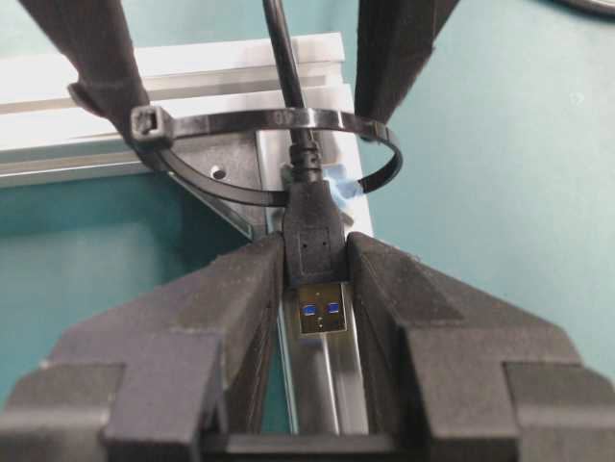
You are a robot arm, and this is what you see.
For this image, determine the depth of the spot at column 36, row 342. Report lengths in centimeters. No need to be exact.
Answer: 19 cm
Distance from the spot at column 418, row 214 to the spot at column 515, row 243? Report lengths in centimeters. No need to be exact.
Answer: 3 cm
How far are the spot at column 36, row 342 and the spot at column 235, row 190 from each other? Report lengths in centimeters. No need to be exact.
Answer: 8 cm
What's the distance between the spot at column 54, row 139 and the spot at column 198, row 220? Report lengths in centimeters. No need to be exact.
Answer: 5 cm
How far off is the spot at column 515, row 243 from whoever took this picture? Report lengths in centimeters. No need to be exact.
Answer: 21 cm
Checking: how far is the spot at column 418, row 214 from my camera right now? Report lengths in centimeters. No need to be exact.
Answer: 21 cm
